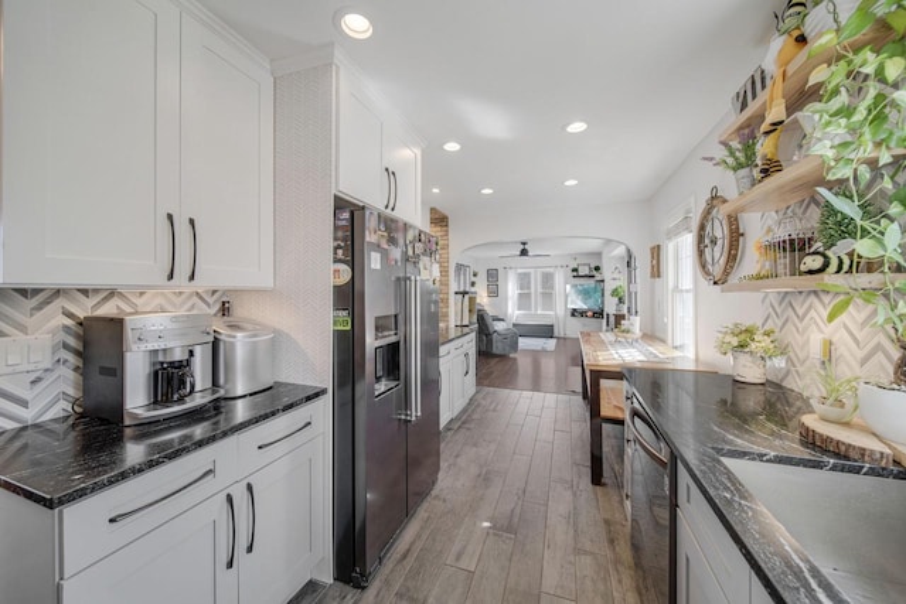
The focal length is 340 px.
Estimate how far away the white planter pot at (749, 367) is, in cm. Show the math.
Edge pixels: (732, 367), (766, 367)
Real span: about 17.3 cm
Apparent span = 766 - 732 = 34 px
Depth = focal length * real span / apparent span = 340 * 17.3 / 34 = 173.0 cm
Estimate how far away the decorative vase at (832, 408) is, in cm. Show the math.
Edge pixels: (810, 403), (856, 410)
Real span: about 14.4 cm
Apparent span = sqrt((856 - 810)^2 + (410 - 403)^2) = 47 px
Depth = focal length * real span / apparent span = 340 * 14.4 / 47 = 104.2 cm
